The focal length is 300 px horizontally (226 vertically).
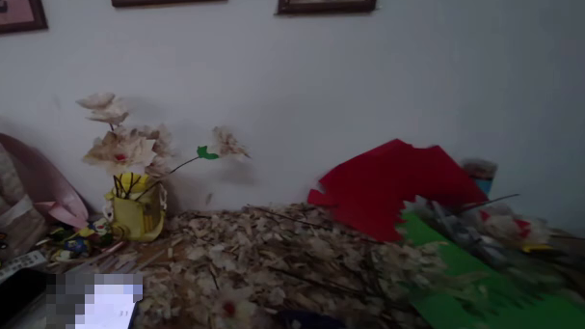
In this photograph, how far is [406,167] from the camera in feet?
2.224

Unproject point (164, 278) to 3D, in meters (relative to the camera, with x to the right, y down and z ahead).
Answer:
(-0.199, 0.240, 0.465)

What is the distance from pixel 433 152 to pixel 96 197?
68.2 centimetres

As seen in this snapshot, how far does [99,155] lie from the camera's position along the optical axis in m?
0.293

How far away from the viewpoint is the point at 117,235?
0.501 metres

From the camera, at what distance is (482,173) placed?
0.695 metres

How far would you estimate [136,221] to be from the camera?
52.0 cm

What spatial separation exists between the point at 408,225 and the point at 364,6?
514 millimetres

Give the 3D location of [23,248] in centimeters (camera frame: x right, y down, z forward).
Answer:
(-46.0, 20.5, 43.5)

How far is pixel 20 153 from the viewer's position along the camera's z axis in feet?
1.603

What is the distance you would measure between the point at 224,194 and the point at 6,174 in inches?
16.57

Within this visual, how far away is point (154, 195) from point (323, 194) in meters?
0.331

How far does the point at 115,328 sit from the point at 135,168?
0.277 metres

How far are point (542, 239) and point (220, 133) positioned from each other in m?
0.462

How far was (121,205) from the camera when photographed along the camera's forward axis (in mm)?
503

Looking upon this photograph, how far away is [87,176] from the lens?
0.554 meters

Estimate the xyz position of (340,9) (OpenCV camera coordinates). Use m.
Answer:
(0.079, -0.345, 0.523)

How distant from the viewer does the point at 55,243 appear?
1.545 feet
